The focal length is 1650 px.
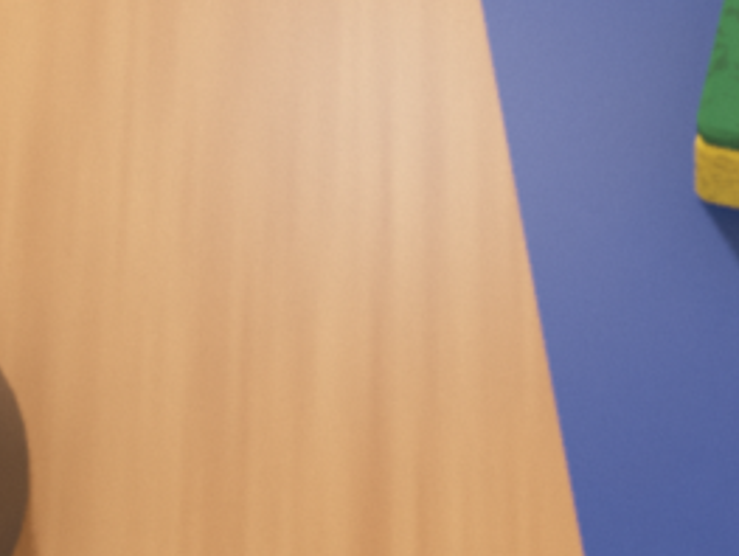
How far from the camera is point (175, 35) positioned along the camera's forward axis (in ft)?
0.881

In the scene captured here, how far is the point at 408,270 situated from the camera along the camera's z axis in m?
0.250

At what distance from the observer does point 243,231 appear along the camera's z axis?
25.7 cm

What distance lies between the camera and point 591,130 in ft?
0.823

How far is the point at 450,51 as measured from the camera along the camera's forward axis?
0.259m

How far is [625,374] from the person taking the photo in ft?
0.785

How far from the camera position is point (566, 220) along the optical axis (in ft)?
0.812

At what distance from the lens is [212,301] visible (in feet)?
0.834
